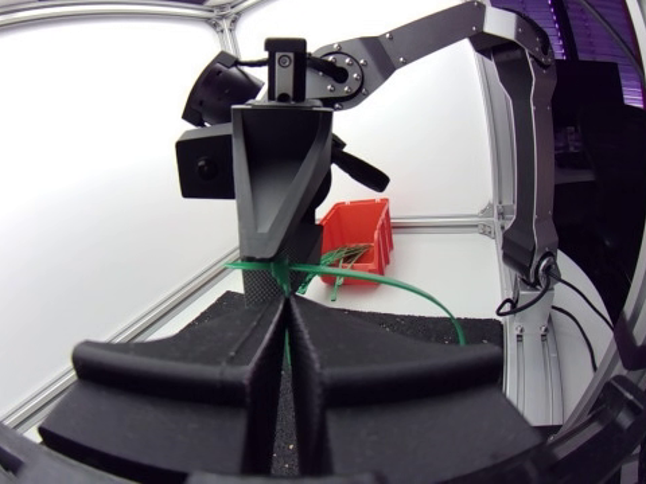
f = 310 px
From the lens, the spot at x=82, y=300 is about 19.0 inches away.
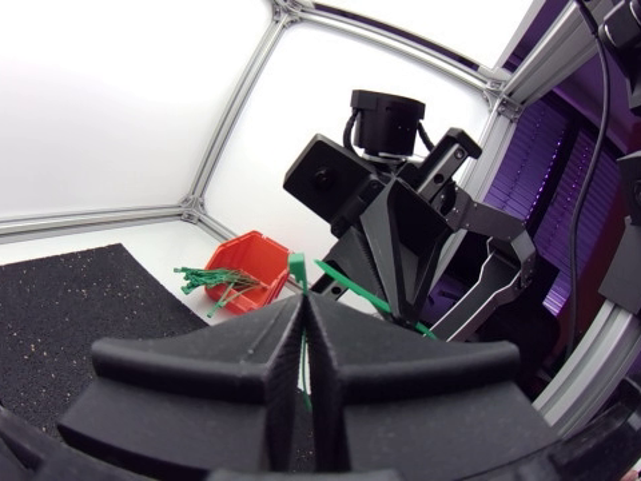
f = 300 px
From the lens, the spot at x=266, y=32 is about 30.7 inches away.
